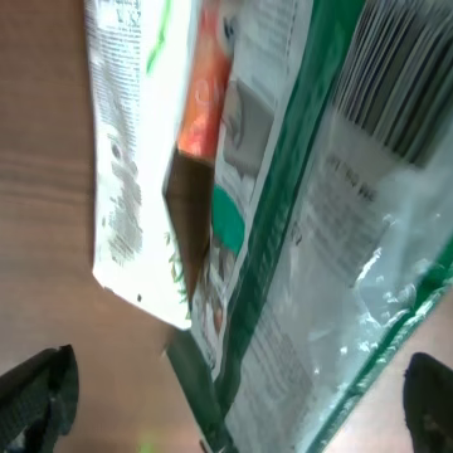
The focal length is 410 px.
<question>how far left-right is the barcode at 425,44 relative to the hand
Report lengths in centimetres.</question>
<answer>4.2 centimetres right</answer>
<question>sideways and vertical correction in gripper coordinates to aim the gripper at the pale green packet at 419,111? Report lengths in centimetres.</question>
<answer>4.2 centimetres right; 5.7 centimetres up</answer>
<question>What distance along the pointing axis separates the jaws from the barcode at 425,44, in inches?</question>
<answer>~0.9 inches</answer>
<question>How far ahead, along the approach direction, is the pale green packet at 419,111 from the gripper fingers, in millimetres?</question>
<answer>~20 millimetres</answer>
